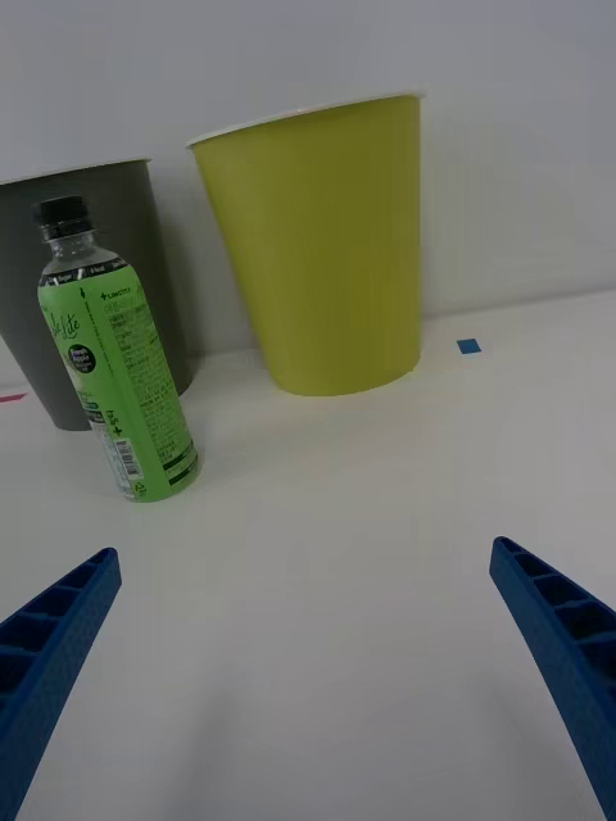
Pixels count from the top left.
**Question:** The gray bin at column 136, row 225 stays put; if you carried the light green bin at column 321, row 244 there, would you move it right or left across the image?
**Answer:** Left.

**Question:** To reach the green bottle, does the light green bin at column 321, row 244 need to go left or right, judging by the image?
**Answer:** Left.

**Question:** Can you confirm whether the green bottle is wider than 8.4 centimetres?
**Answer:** No.

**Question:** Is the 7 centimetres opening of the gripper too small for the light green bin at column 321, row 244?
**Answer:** Yes.

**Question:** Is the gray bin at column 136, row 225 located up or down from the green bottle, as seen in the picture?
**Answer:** Up.

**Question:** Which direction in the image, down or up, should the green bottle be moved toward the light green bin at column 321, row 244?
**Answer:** Up.

